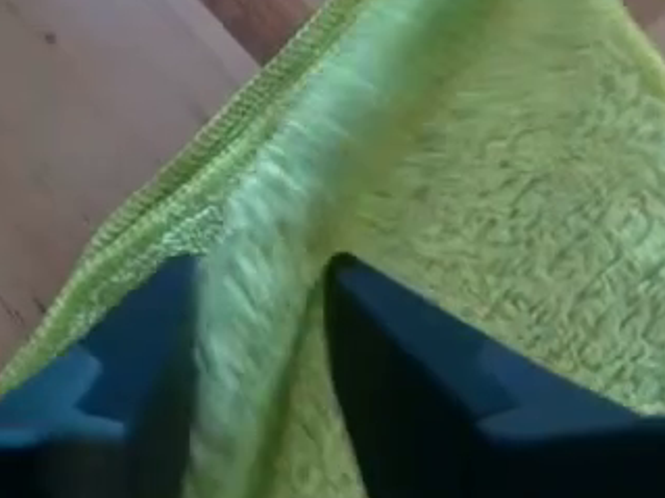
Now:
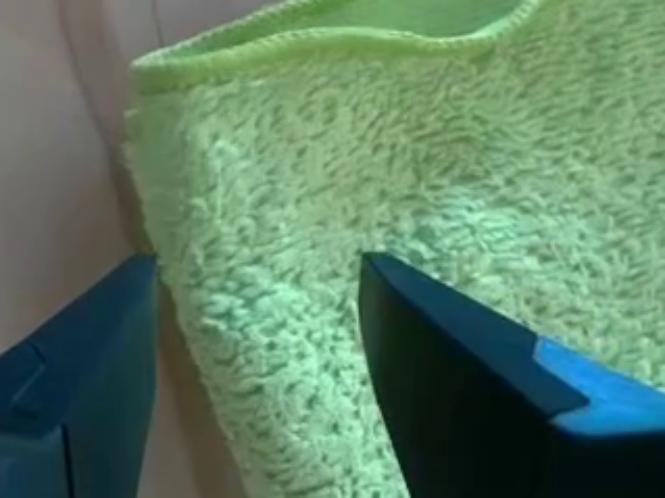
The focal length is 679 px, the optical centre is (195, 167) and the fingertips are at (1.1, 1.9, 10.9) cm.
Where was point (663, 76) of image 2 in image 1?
[488, 109]
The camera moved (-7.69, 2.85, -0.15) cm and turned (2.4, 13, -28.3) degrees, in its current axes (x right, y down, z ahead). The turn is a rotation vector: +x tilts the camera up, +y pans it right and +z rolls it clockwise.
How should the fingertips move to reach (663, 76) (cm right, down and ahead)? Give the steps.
In image 1: (488, 109)
Lens distortion: small
Corrected for the turn = (488, 109) rotated by (-2.4, -13, 28.3) degrees = (311, 240)
Shift in x = 311 - 663 = -352 px
Pixels from centre = 311 - 195 = 116 px
Depth = (focal length * move right - pixels from centre * move ahead) / shift = (679 * (-7.69) - 116 * (-0.15)) / (-352) = (-5221.51 - (-17.4)) / (-352) = -5204.11 / (-352) = 14.8 cm
Right of the camera = (x - centre x) * depth / focal length = (663 - 195) * 14.8 / 679 = 10.2 cm
Down from the camera = (y - centre y) * depth / focal length = (76 - 167) * 14.8 / 679 = -2.0 cm
Offset = (right, down, depth) - fingertips = (10.2, -2.0, 14.8) - (1.1, 1.9, 10.9) = (9.1, -3.9, 3.9) cm
Is that point where the fingertips would close? no
